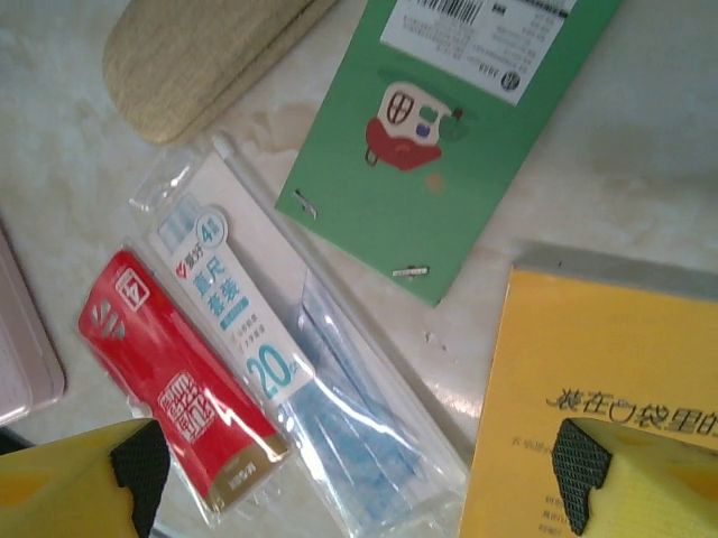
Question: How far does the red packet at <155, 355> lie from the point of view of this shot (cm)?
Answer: The camera is separated from the red packet at <155, 355> by 27.3 cm.

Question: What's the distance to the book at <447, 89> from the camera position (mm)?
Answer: The estimated depth of the book at <447, 89> from the camera is 178 mm.

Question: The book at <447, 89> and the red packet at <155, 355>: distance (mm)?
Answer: The distance of the book at <447, 89> from the red packet at <155, 355> is about 226 mm.

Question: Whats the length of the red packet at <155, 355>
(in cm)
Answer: The true length of the red packet at <155, 355>, not its pixel size, is 16.2 cm.

